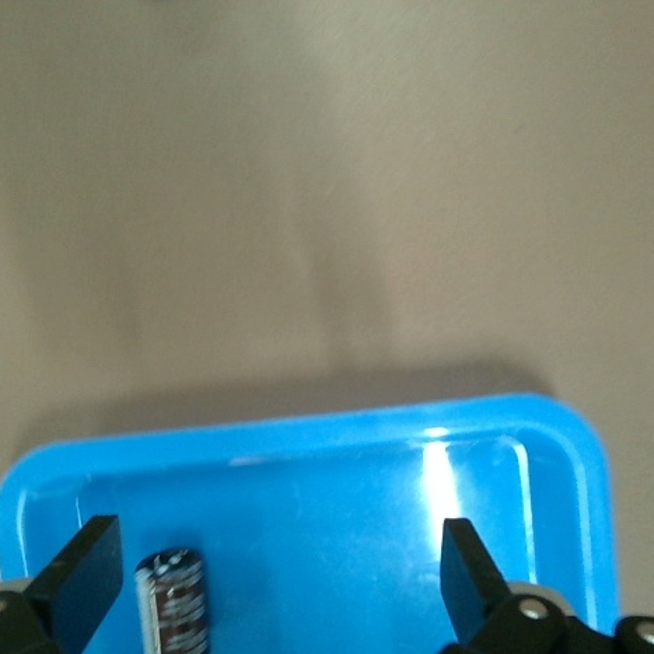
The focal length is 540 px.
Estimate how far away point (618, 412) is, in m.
0.251
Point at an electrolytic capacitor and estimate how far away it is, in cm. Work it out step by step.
Location: (168, 574)
Opposite edges: (140, 613), (204, 608)
Size in the image = sqrt((204 - 140)^2 + (613 - 608)^2) = 64 px
Actual size ≈ 2.7 cm
Depth = focal length * actual size / size in the image = 540 * 2.7 / 64 = 22.8 cm
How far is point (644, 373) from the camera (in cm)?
25.0
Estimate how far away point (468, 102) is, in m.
0.243
